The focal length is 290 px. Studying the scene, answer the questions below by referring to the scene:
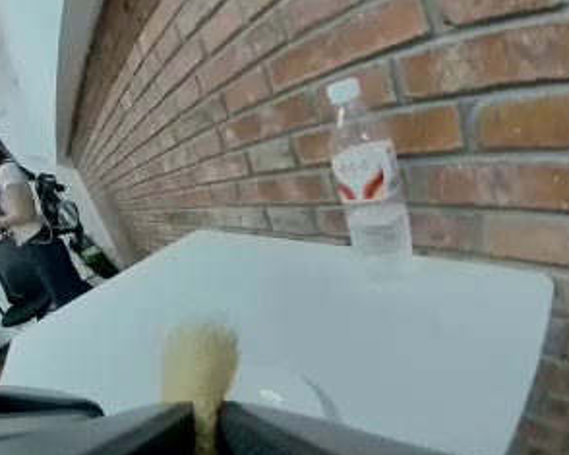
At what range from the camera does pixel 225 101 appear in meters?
0.515

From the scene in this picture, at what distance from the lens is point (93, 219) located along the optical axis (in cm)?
231.1

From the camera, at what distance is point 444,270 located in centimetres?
34.4

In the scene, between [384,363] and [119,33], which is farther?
[119,33]

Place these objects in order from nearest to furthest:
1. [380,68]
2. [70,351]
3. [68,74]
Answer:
[380,68]
[70,351]
[68,74]

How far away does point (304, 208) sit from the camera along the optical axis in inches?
19.82

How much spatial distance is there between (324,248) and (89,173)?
1.968 metres

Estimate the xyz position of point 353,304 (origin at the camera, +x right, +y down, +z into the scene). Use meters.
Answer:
(0.081, 0.087, 0.336)

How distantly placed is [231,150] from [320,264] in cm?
29.0

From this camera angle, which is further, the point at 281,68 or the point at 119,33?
the point at 119,33

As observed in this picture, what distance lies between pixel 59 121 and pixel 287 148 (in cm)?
146.1

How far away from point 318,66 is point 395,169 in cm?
16.8

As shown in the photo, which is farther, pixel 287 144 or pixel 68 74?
pixel 68 74

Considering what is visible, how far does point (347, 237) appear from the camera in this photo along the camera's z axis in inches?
18.39

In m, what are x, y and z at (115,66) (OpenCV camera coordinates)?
(-0.490, -0.518, 0.752)

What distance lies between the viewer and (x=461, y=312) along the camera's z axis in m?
0.274

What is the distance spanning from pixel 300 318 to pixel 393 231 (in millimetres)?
142

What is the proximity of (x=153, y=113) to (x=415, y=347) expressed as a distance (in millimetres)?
780

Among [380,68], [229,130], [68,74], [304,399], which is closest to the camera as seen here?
[304,399]

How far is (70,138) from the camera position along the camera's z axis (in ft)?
5.471

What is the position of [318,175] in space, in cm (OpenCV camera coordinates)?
(5.2, -7.9, 45.3)

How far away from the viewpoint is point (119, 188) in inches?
53.43

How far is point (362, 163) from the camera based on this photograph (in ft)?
0.982
